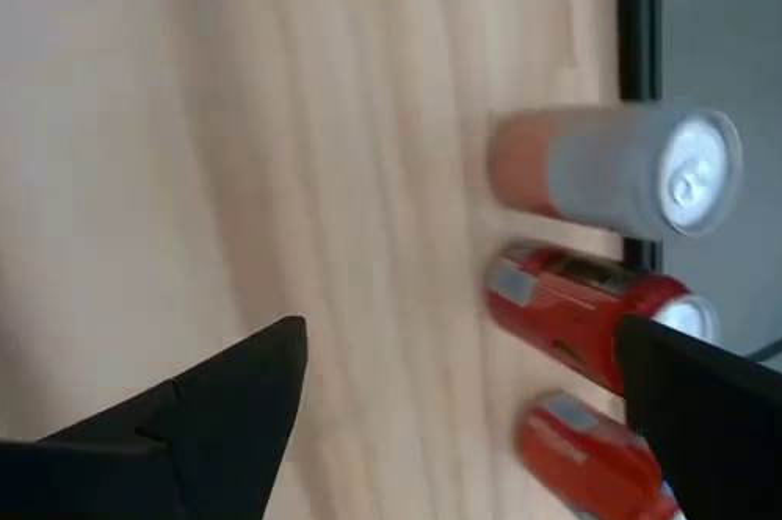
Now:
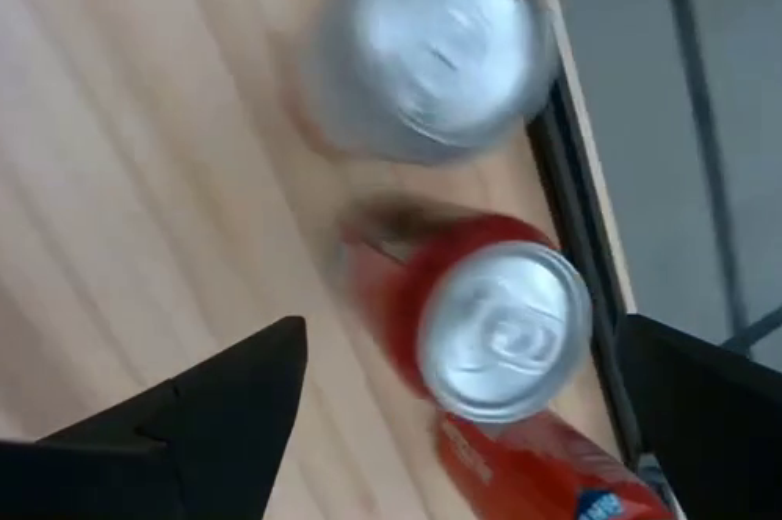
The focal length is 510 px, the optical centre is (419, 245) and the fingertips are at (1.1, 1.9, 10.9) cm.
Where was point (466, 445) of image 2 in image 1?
[552, 434]
